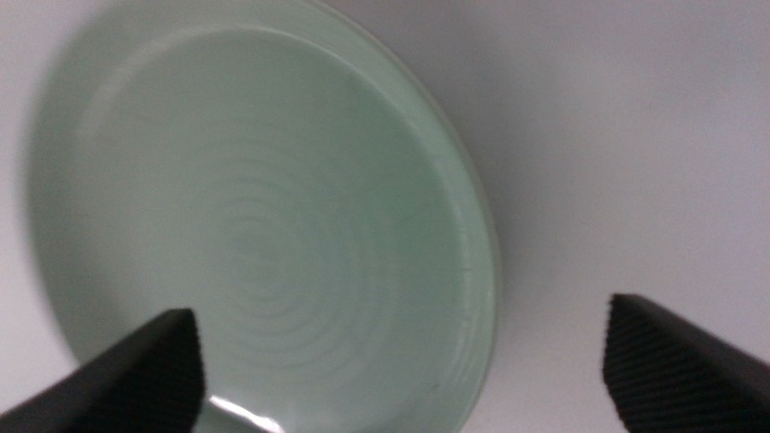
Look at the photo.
Relative to where the hand is now, is the mint green bowl located at x=255, y=190 left or right?
Left.
Question for the scene: gripper goes 4 cm ahead in its facing direction — is the mint green bowl located at x=255, y=190 still beyond it?
Yes.
In the wrist cam, what up/down offset separates the end effector's pointing axis from the mint green bowl located at x=255, y=190, in centimeters?
Up by 0.8 cm.
